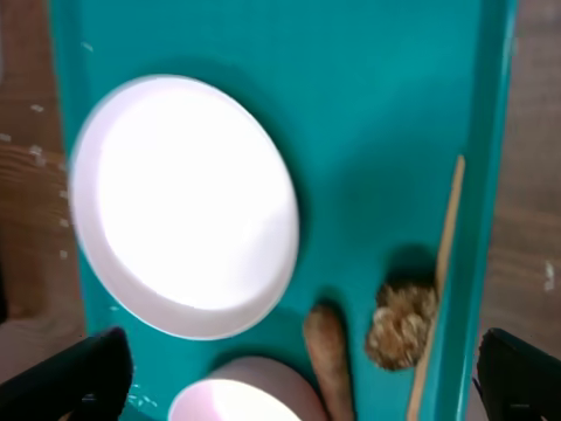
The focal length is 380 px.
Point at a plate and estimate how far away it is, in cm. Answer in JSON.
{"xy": [184, 205], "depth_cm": 28.3}
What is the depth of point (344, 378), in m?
0.253
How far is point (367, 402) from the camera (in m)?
0.271
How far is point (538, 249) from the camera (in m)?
0.217
